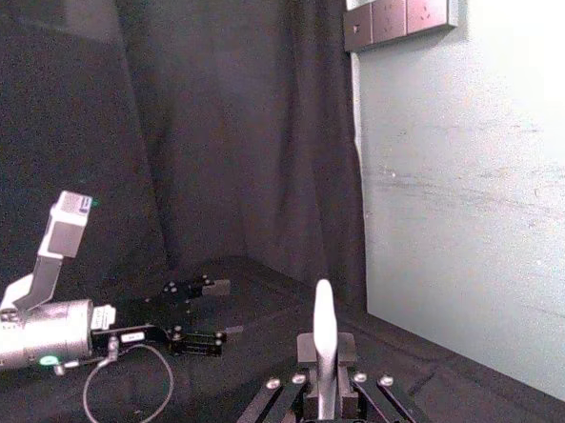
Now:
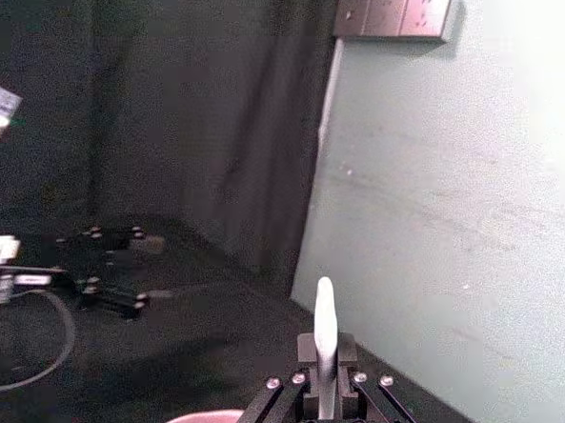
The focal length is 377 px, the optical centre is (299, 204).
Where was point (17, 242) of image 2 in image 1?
[114, 309]
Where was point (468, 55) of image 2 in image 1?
[480, 33]
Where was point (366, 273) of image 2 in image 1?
[435, 269]
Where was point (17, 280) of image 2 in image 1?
[122, 339]
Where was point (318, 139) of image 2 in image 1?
[356, 151]
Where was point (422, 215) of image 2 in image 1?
[475, 200]
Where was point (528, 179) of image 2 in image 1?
out of view
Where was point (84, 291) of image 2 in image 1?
[172, 339]
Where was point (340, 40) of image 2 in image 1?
[353, 53]
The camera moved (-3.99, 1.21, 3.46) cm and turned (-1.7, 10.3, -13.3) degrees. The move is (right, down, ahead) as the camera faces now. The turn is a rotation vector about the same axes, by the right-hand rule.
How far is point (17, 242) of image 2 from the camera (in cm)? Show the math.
Same point in image 1: (114, 309)
Lens distortion: small
With the camera's turn undone = (114, 309) rotated by (1.7, -10.3, 13.3) degrees = (2, 250)
Disparity in x = 2 − 17 = -15 px
Pixels from centre = 2 − 299 = -297 px
Depth = (focal length × move right − pixels from centre × move ahead) / disparity = (377 × (-3.99) − (-297) × 3.46) / (-15) = (-1504.23 − (-1027.62)) / (-15) = -476.61 / (-15) = 31.8 cm
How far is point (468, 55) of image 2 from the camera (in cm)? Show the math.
Same point in image 1: (480, 33)
Lens distortion: small
With the camera's turn undone = (480, 33) rotated by (1.7, -10.3, 13.3) degrees = (437, 69)
Disparity in x = 437 − 468 = -31 px
Pixels from centre = 437 − 299 = 138 px
Depth = (focal length × move right − pixels from centre × move ahead) / disparity = (377 × (-3.99) − 138 × 3.46) / (-31) = (-1504.23 − 477.48) / (-31) = -1981.71 / (-31) = 63.9 cm
